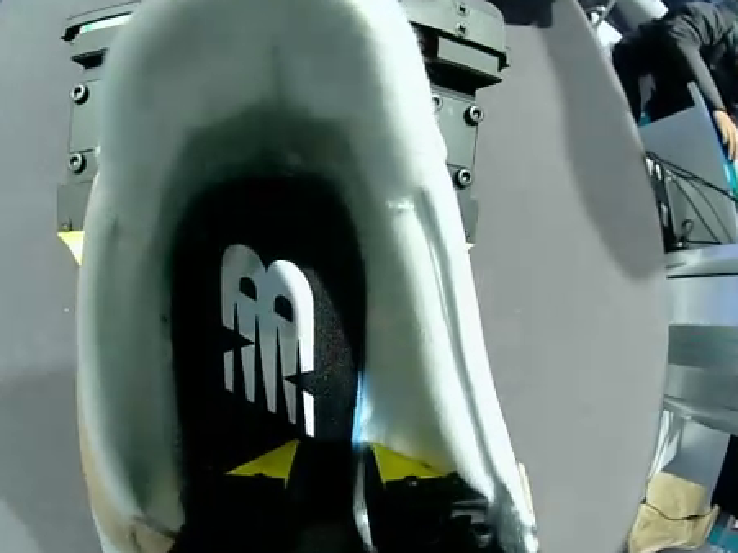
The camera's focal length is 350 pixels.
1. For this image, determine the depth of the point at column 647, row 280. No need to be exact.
The depth is 223 millimetres.
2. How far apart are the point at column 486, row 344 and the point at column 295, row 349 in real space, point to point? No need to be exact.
My estimate is 109 millimetres.
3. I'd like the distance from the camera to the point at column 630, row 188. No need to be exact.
Approximately 226 millimetres.
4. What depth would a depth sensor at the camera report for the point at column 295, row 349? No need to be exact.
About 96 millimetres.
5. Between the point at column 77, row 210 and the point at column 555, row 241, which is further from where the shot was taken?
The point at column 555, row 241 is further.
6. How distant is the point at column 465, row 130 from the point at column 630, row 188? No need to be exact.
Close to 235 millimetres.
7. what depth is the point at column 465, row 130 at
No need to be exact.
Estimated at 96 millimetres.
